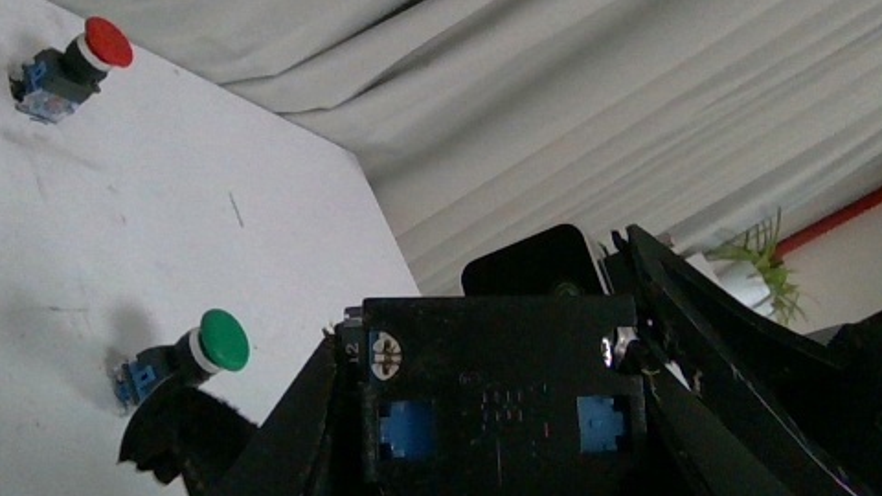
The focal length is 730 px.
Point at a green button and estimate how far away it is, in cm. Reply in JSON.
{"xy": [221, 337], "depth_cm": 42.3}
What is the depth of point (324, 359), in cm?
9.0
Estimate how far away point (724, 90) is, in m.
1.21
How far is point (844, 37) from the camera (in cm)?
124.4
